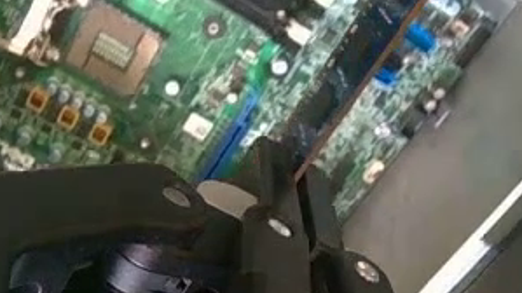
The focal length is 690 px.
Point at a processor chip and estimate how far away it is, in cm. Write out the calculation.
Position in the image: (114, 47)
Endpoints: (79, 28), (148, 69)
Span in pixels = sqrt((148 - 79)^2 + (69 - 28)^2) = 80 px
Actual span ≈ 4.0 cm
Distance from the camera = focal length * actual span / span in pixels = 690 * 4.0 / 80 = 34.5 cm
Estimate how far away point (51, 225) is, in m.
0.090
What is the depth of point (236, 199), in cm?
13.4
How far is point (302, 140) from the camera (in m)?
0.154
